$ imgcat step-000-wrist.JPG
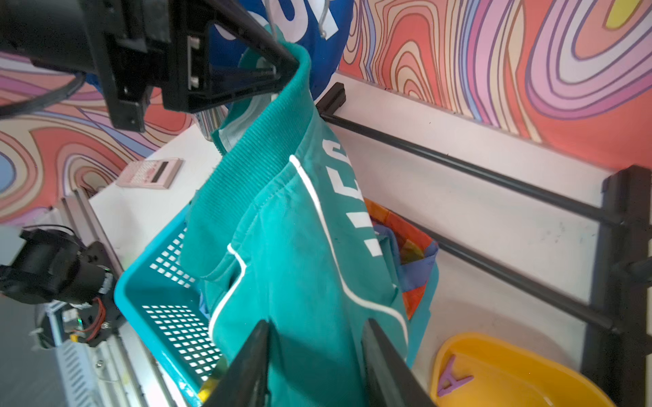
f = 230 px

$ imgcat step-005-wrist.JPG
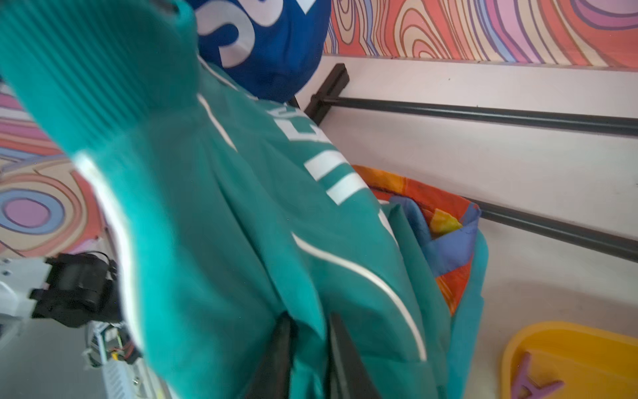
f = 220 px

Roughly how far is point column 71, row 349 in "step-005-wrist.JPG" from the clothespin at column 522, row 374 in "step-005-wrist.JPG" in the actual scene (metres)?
0.717
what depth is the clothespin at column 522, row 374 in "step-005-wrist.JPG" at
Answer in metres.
0.214
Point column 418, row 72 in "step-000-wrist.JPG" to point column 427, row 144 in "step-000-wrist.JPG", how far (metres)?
0.199
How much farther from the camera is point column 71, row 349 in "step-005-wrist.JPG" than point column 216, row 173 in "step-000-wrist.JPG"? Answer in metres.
0.310
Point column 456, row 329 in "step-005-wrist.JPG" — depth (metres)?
0.170
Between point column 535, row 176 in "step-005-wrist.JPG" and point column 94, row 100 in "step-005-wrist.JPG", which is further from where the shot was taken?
point column 535, row 176 in "step-005-wrist.JPG"
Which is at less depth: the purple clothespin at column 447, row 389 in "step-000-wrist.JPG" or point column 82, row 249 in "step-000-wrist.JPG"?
purple clothespin at column 447, row 389 in "step-000-wrist.JPG"
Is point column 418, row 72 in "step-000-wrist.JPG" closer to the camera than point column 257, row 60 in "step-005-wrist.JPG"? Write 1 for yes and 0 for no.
0
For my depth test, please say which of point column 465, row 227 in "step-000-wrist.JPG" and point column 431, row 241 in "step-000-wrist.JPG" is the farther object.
point column 465, row 227 in "step-000-wrist.JPG"
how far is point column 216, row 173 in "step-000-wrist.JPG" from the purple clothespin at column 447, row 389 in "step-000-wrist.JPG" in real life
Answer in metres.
0.354
